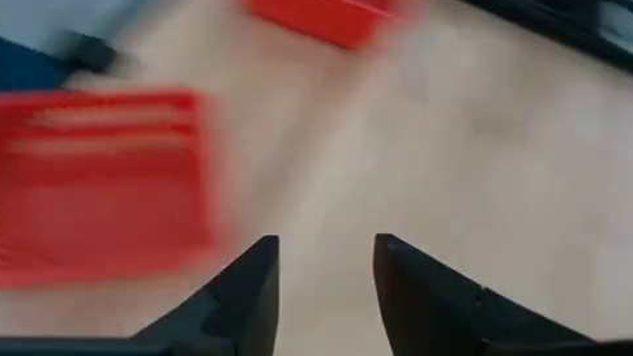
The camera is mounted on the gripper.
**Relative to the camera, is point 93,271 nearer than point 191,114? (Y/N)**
Y

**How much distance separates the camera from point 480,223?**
32.3 cm

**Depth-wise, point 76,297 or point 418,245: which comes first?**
point 76,297

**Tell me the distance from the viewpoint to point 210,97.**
34.0 cm

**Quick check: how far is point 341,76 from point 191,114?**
13.7 cm

